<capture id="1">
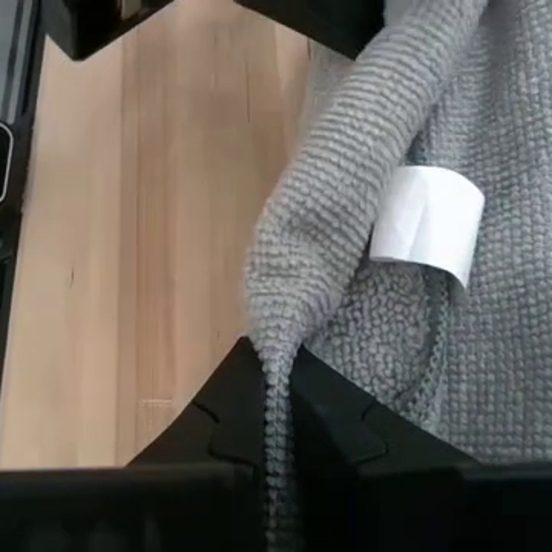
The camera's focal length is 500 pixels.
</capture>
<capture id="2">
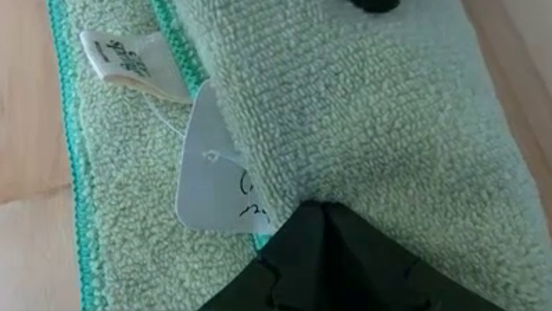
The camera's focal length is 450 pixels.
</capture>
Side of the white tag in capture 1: right.
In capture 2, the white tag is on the left.
